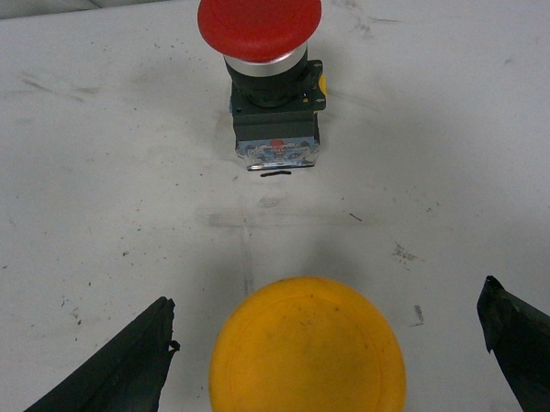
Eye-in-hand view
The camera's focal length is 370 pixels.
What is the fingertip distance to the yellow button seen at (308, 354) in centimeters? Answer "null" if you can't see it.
3.1
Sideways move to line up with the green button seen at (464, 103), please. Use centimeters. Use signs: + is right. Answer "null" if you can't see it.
null
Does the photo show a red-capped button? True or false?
True.
